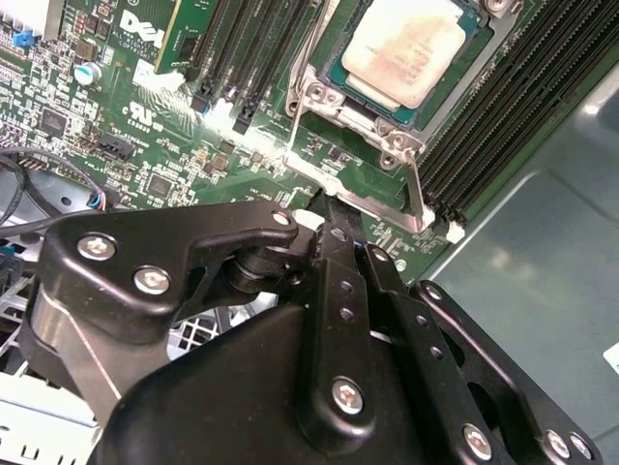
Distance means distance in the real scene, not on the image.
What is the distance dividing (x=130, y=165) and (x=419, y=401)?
0.613 ft

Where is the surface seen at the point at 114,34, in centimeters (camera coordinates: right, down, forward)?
(-8.6, -8.8, 17.0)

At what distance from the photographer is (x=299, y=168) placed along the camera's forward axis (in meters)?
0.197

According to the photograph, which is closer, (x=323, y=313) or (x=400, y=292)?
(x=323, y=313)

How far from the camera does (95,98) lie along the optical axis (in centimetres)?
18.5

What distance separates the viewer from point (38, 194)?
0.211m

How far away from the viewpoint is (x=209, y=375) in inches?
2.40

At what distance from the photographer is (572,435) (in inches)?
3.35

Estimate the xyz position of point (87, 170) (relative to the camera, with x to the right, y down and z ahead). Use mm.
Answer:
(-118, -33, 205)

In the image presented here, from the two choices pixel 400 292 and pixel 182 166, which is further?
pixel 182 166

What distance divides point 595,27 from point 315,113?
0.419ft

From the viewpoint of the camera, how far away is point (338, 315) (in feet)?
0.265

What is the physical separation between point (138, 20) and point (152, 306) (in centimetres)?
15.4

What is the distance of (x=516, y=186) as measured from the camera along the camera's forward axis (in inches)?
7.93

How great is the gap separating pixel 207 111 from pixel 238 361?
0.142m

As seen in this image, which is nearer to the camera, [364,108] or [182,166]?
[364,108]

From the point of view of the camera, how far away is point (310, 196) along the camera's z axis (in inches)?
8.36
